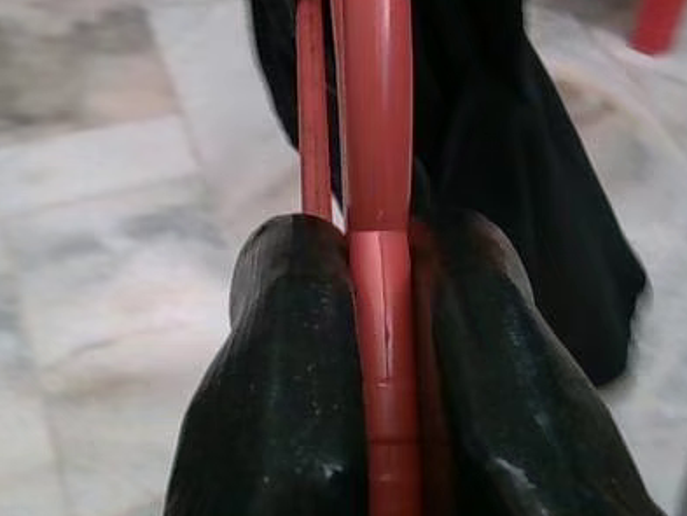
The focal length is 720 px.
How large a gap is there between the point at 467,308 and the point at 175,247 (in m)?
0.873

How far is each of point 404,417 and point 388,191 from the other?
2.6 cm

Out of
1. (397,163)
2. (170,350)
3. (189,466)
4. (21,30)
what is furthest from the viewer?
(21,30)

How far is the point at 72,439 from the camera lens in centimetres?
82.3

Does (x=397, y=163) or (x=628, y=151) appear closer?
(x=397, y=163)

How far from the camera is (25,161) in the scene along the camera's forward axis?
37.84 inches

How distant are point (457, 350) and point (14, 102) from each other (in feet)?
3.562

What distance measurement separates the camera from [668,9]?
99.7 centimetres

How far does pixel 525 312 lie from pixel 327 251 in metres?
0.022

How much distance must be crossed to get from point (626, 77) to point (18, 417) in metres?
0.946

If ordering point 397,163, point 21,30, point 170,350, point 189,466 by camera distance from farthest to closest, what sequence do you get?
point 21,30 > point 170,350 > point 397,163 > point 189,466

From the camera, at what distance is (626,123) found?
1.008 metres

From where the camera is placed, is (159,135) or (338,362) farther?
(159,135)

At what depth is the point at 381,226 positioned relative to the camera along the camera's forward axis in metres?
0.082

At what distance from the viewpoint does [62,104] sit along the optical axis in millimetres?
1001

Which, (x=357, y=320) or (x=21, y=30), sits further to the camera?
(x=21, y=30)

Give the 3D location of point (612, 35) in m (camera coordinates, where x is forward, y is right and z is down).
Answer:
(1.078, 0.419, -0.345)

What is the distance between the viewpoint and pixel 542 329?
0.068 m

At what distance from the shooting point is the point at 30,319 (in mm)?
873

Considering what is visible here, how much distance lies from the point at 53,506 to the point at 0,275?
29.4 cm

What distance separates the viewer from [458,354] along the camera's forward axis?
6.5cm

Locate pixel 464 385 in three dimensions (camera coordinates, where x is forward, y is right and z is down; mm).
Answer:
(63, 10, 11)

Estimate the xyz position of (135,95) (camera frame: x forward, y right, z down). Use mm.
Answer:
(1005, -303, -237)
